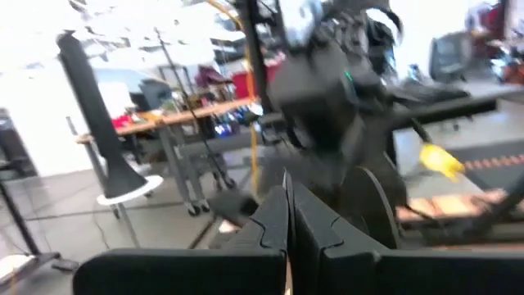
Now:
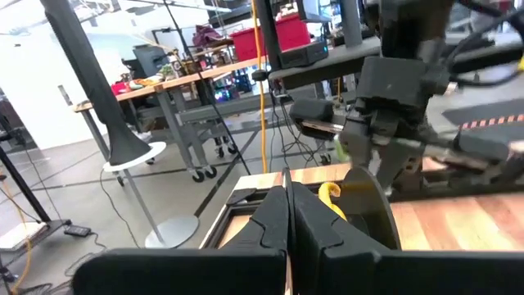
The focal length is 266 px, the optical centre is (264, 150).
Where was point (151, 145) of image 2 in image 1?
[147, 179]
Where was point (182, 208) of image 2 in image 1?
[176, 243]
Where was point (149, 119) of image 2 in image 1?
[149, 151]
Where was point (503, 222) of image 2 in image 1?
hidden
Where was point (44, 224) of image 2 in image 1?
[33, 256]
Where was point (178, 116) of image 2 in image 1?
[177, 150]
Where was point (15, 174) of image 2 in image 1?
[11, 203]
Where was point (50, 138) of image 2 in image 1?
[51, 166]
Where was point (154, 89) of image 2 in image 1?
[154, 124]
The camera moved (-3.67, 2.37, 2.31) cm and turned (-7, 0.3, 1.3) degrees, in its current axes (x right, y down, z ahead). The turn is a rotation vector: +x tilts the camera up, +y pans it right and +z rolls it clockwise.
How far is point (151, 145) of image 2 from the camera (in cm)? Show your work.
Same point in image 1: (147, 179)
Lens distortion: small
Corrected for the turn = (147, 179) rotated by (7, -0.3, -1.3) degrees = (146, 149)
Disparity in x = 146 - 151 = -5 px, too small to triangulate
Estimated depth ≈ 174.0 cm
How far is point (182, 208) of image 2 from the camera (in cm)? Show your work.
Same point in image 1: (176, 243)
Lens distortion: small
Corrected for the turn = (176, 243) rotated by (7, -0.3, -1.3) degrees = (179, 210)
Disparity in x = 179 - 182 = -3 px, too small to triangulate
Estimated depth ≈ 219.1 cm
